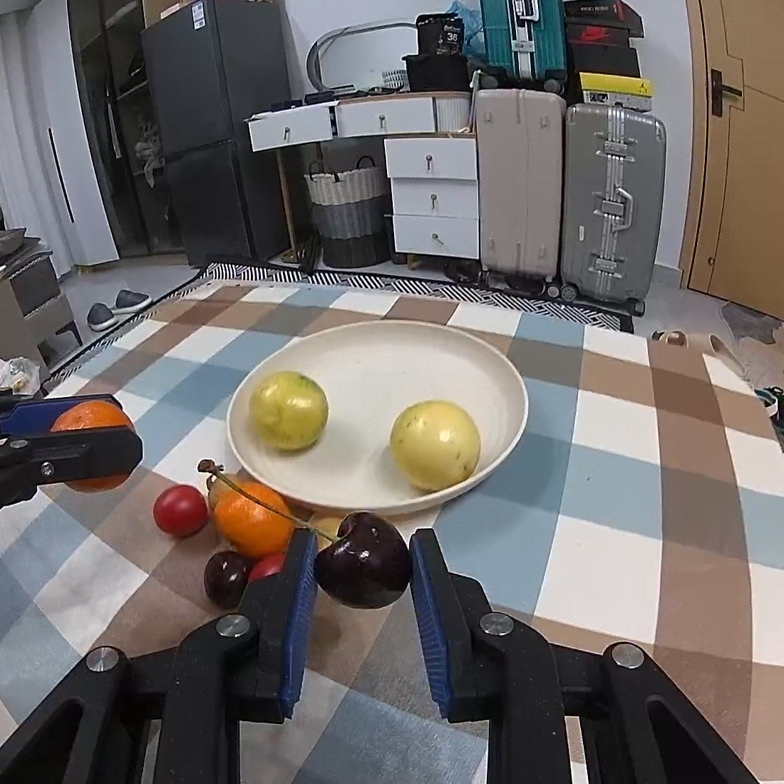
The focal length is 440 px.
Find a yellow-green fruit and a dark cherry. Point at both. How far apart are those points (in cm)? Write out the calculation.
Yellow-green fruit: at (433, 441), depth ~ 21.8 cm
Dark cherry: at (366, 569), depth ~ 11.2 cm
Gap across the image ~ 4.8 cm
Depth gap = 21.8 - 11.2 = 10.6 cm
Straight-line distance = sqrt(gap across the image**2 + depth gap**2) = sqrt(4.8**2 + 10.6**2) = 11.6 cm
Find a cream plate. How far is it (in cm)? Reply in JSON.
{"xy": [374, 367], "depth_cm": 34.8}
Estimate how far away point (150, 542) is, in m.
0.24
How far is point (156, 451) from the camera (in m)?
0.30
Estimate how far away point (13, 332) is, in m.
0.98
